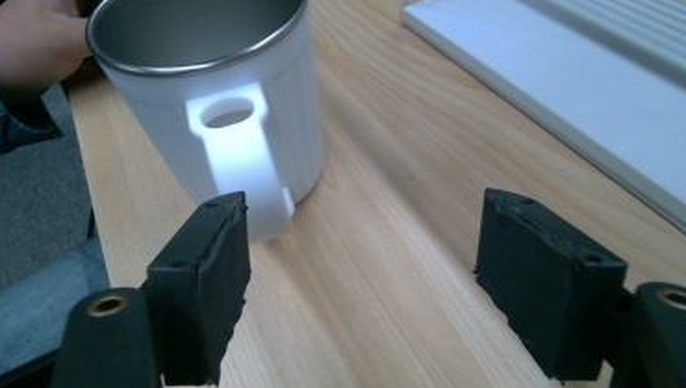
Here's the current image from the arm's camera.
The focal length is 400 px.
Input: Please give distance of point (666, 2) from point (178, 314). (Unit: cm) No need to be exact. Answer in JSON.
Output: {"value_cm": 36}
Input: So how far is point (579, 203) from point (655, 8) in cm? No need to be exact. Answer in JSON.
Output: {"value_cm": 17}
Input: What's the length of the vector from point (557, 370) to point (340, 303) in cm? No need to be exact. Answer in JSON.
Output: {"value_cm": 12}
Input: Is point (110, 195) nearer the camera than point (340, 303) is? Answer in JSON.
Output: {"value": false}
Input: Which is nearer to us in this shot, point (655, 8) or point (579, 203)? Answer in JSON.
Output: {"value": "point (579, 203)"}
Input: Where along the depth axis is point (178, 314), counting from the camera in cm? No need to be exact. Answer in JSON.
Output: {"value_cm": 7}
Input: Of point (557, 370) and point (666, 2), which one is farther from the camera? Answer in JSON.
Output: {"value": "point (666, 2)"}
